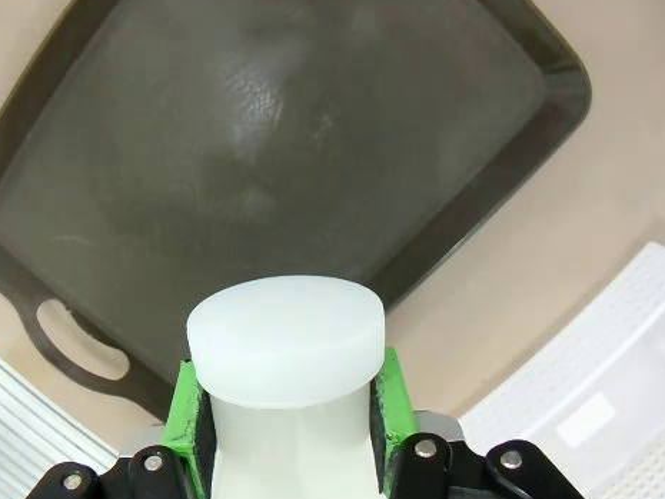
Guess how far pixel (609, 352) is from the lens. Report lengths in cm. A rough figure will do. Return JSON.
=> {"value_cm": 31}
Checking: how far is pixel (50, 203) from pixel (609, 352), in cm? A rough figure will do. Return JSON.
=> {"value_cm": 40}
Compute the depth of pixel (50, 203) in camera coordinates. Report lengths in cm. A rough figure will do. Return JSON.
=> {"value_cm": 33}
Please report the distance between the lens and pixel (438, 266). Report lengths in cm. A rough figure will do. Return JSON.
=> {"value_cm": 34}
Pixel (283, 132) from pixel (438, 266), distance, in cm? A rough figure will do. Return JSON.
=> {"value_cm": 13}
Distance of pixel (434, 229) from the lens, in cm? A rough figure will do. Return JSON.
=> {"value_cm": 34}
camera to pixel (505, 431) distance pls
Report lengths in cm. A rough figure will do. Return JSON.
=> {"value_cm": 34}
Give me the range from the camera to pixel (283, 132). Report lengths in cm. A rough figure will do. Return JSON.
=> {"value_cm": 32}
